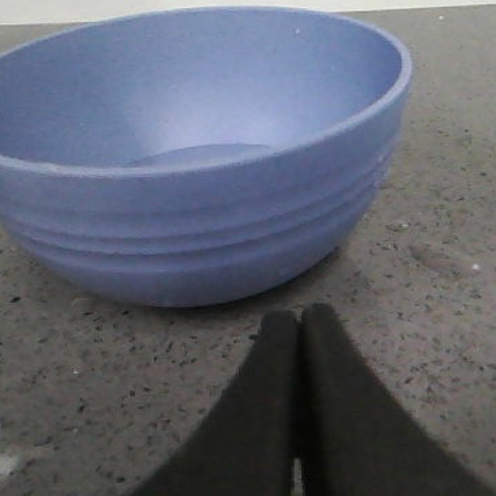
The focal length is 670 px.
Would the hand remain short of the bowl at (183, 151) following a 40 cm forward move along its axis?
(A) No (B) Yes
A
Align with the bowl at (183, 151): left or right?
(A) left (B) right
A
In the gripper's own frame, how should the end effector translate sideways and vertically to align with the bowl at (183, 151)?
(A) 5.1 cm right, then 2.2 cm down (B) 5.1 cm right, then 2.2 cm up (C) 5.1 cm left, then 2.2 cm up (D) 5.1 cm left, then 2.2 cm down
D
